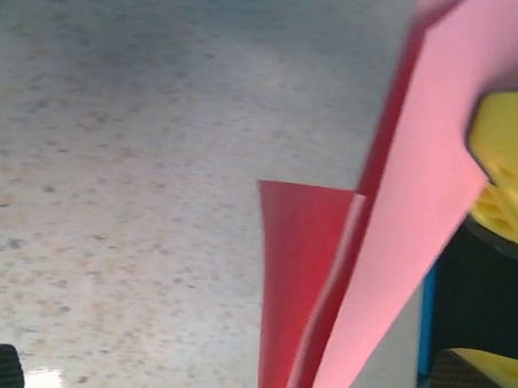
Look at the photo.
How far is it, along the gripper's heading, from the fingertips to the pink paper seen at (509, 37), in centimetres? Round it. 6 centimetres
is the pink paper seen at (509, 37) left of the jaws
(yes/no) no
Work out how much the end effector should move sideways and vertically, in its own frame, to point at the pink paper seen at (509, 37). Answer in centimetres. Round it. 7 centimetres to the right; 6 centimetres up
